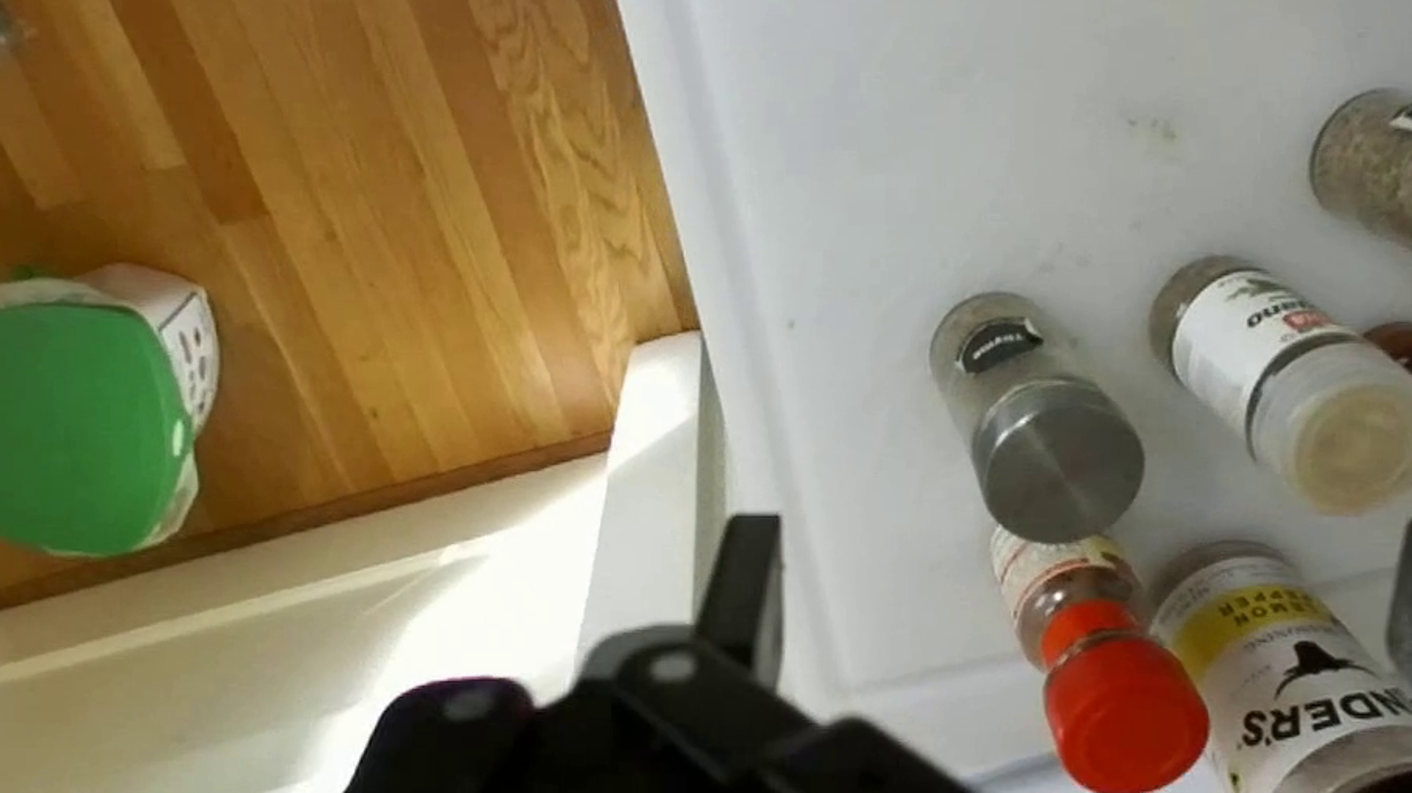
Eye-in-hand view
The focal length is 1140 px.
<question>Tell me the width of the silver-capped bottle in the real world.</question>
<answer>39 millimeters</answer>
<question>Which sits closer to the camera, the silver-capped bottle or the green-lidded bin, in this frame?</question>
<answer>the silver-capped bottle</answer>
